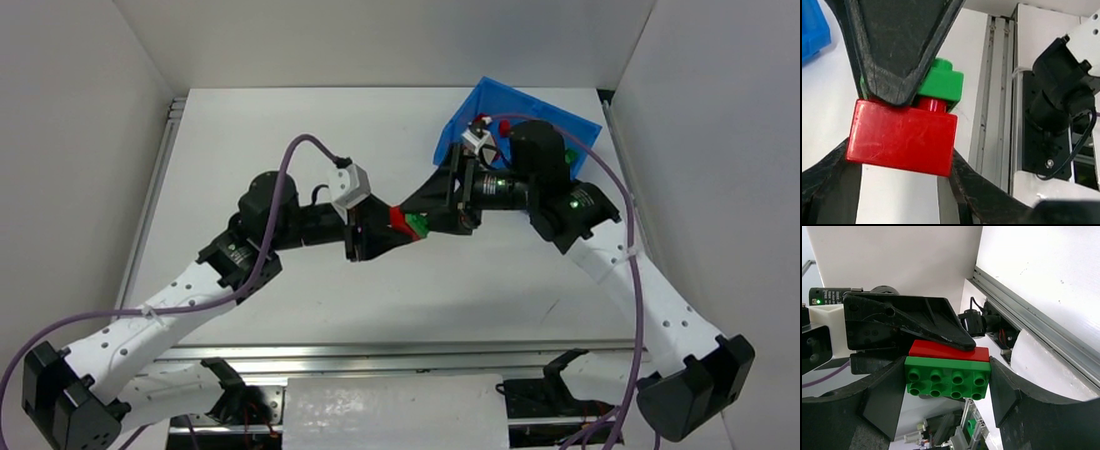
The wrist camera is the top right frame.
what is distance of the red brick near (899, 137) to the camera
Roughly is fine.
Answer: 10 cm.
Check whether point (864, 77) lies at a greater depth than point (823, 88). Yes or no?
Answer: No.
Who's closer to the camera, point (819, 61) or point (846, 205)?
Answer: Point (846, 205).
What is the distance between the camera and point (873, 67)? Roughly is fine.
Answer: 10 cm.
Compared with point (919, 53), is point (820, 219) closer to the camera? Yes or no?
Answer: Yes.
